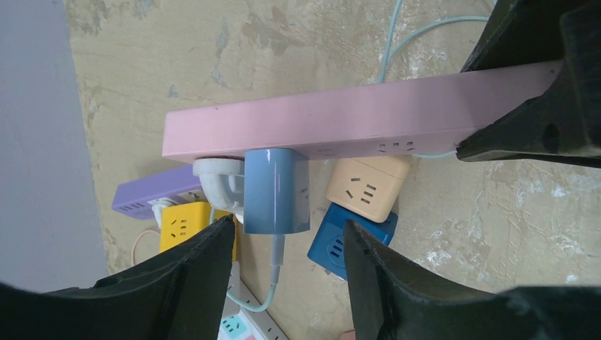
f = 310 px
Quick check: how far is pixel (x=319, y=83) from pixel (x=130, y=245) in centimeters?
Looks like 37.6 cm.

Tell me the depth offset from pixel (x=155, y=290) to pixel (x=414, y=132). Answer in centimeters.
Pixel (x=414, y=132) sits 6.5 cm further back.

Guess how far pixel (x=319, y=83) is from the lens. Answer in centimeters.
About 30.8 cm from the camera.

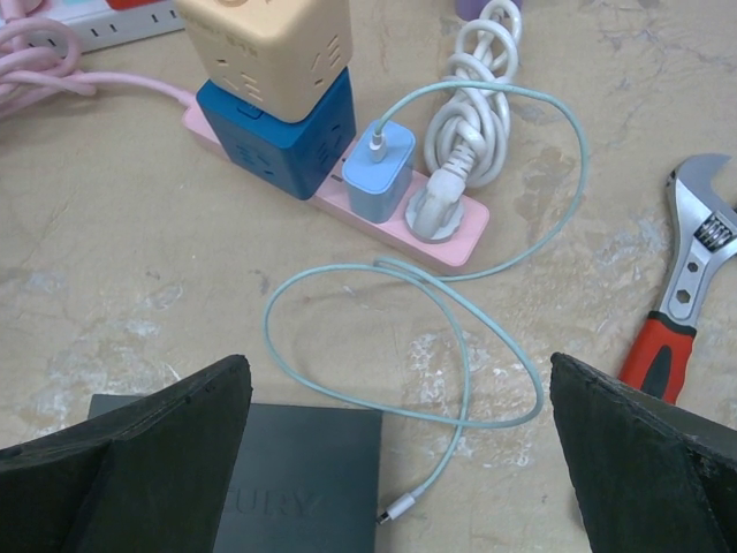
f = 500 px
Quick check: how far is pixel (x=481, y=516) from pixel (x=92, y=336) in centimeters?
Looks like 25.5 cm.

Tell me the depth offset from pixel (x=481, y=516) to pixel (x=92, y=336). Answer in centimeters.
Pixel (x=92, y=336) sits 4.3 cm further back.

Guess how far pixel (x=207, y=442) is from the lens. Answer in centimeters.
About 11.7 cm from the camera.

